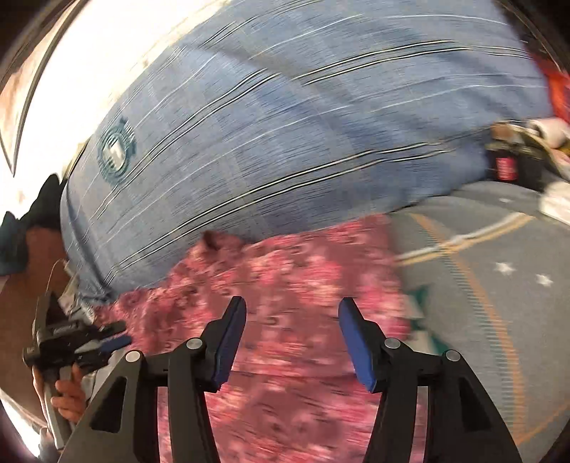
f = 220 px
Question: Give me the depth of the spot at (x=341, y=79). Report lengths in cm. Reply in plain English.
Answer: It's roughly 20.3 cm from the lens.

Question: Compare the depth of the spot at (x=304, y=192) and the spot at (x=301, y=85). Which is farther? Reply in plain English.
Answer: The spot at (x=304, y=192) sits farther back.

Question: Distance, the spot at (x=348, y=223) to the spot at (x=301, y=85)? Report lengths in cm. Reply in plain English.
Answer: Roughly 17.9 cm.

Question: Estimate depth: the spot at (x=348, y=223). Report lengths in cm. Reply in plain English.
Answer: 25.2 cm or so.

Question: Compute the depth of the spot at (x=267, y=78) in camera coordinates. Report lengths in cm. Reply in plain English.
Answer: Looks like 21.9 cm.

Question: Can you tell how far the spot at (x=221, y=411) is from the camera? Report lengths in cm. Reply in plain English.
Answer: That's 16.4 cm.

Question: The spot at (x=146, y=95) — depth? Report lengths in cm. Reply in plain English.
Answer: Looks like 25.9 cm.

Question: In three-dimensional space, how far apart are the spot at (x=341, y=79) and the spot at (x=267, y=78)? Report lengths in cm. Reply in plain English.
Answer: Close to 9.2 cm.

